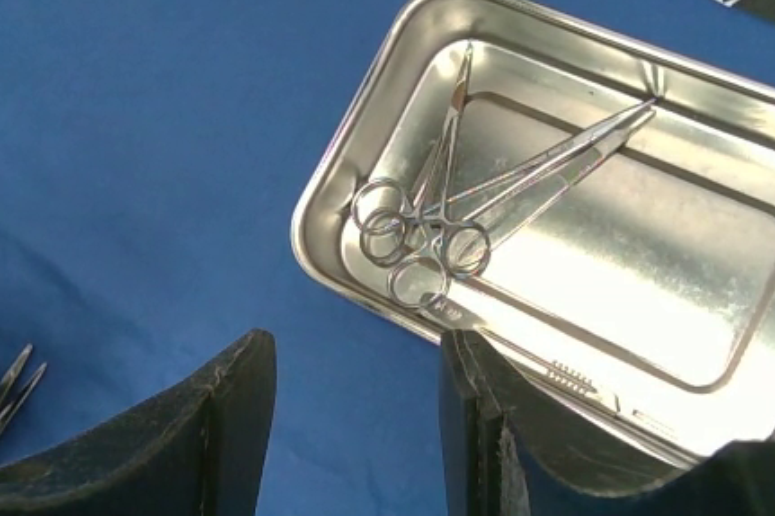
How far is the tray at (702, 299) from my fingertips?
=> My estimate: 229 millimeters.
